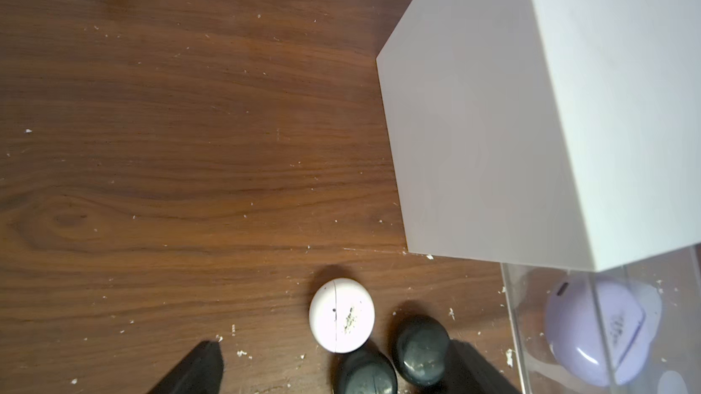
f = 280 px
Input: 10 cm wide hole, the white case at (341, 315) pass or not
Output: Yes.
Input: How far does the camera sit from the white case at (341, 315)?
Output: 20.3 cm.
